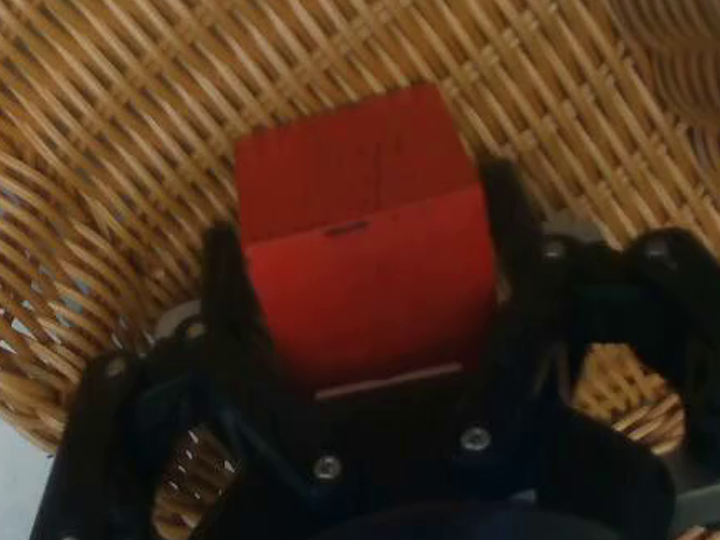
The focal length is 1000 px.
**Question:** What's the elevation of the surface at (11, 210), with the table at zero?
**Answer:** Measured up from the table, the surface at (11, 210) is at 2.6 cm.

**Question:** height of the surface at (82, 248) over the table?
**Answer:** The surface at (82, 248) is 2.1 cm above the table.

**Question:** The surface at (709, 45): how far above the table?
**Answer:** Relative to the table, the height of the surface at (709, 45) is 3.9 cm.

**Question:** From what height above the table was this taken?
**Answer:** The camera is 23.9 cm above the table.

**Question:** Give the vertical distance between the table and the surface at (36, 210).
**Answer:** Relative to the table, the height of the surface at (36, 210) is 2.1 cm.

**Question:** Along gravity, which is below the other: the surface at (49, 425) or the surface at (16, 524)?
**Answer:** The one that's lower is the surface at (16, 524).

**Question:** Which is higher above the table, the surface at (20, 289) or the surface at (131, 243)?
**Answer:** Of the surface at (20, 289) and the surface at (131, 243), the surface at (20, 289) is higher.

